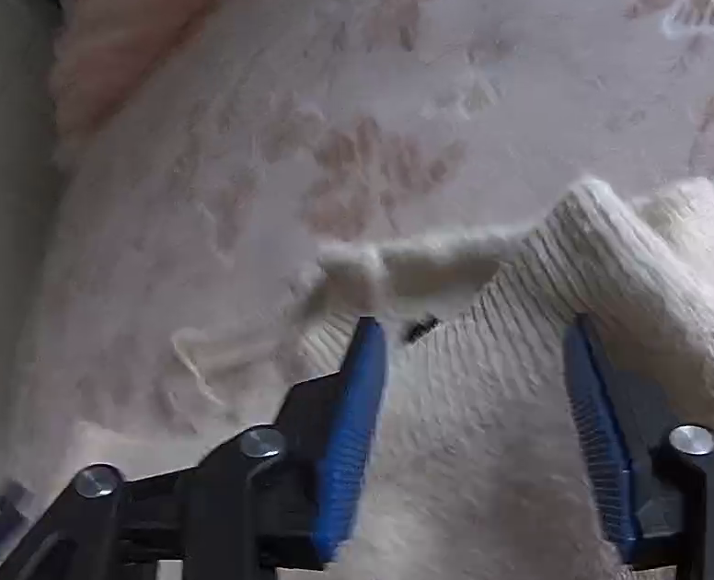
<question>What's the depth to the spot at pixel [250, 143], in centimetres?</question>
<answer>Approximately 48.1 cm</answer>
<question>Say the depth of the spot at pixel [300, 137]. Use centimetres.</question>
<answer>Approximately 42.1 cm</answer>
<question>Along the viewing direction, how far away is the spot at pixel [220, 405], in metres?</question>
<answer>Approximately 0.364 m</answer>
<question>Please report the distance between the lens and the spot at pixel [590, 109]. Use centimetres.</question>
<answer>Approximately 24.5 cm</answer>
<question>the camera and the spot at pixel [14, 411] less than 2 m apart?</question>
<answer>Yes</answer>
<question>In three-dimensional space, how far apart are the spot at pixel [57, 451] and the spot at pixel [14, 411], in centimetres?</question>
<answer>Approximately 26.8 cm</answer>
